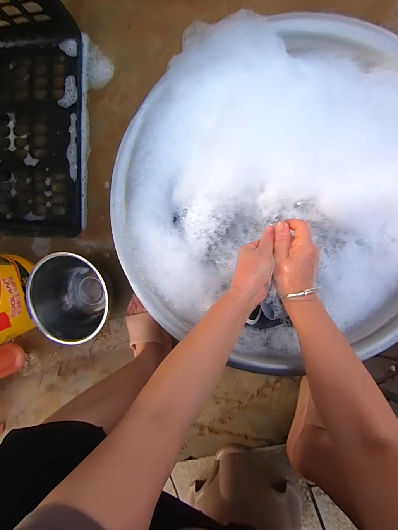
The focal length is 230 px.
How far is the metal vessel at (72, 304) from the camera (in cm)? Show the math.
Opposite edges: (67, 252), (67, 345)
True size ≈ 22.8 cm
Size in the image = 345 - 252 = 93 px
Depth = focal length × true size / size in the image = 230 × 22.8 / 93 = 56.4 cm
